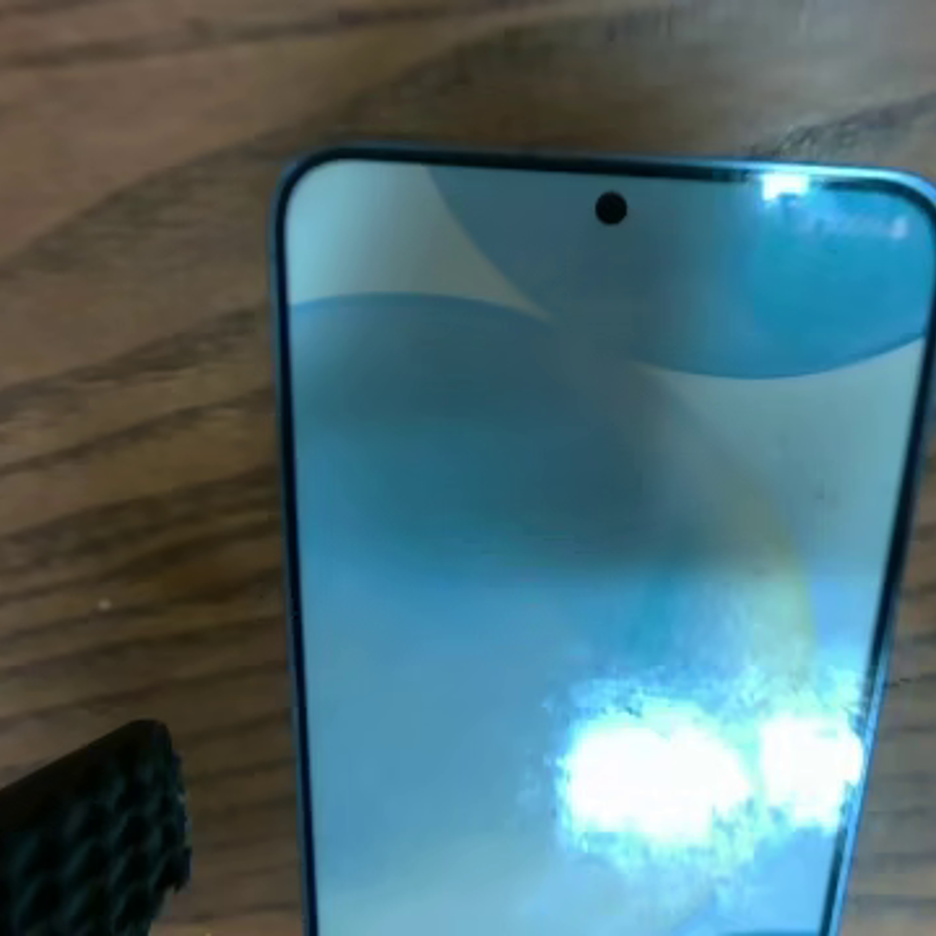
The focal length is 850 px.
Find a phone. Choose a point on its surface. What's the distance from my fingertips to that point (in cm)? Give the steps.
Where the fingertips would meet: pixel (581, 768), depth ≈ 9.5 cm
Phone: pixel (607, 347), depth ≈ 9.5 cm
Ahead = object depth − fingertip depth = 9.5 − 9.5 = 0.0 cm
Right of the fingertips ≈ 0.3 cm
Down from the fingertips ≈ -4.7 cm
Total distance = √(ahead² + right² + down²) = √(0.0² + 0.3² + (-4.7)²) = 4.7 cm
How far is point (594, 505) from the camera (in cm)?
10.1
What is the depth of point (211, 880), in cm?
12.9
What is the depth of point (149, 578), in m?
0.115
